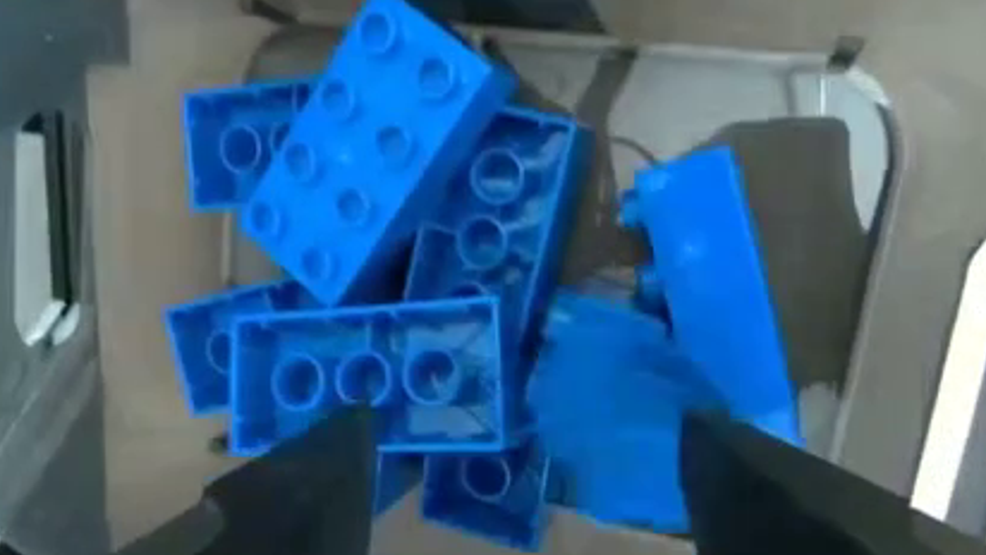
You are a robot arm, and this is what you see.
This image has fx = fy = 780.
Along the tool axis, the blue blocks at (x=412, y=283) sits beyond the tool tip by 8.2 centimeters.
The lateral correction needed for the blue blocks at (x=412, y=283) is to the left.
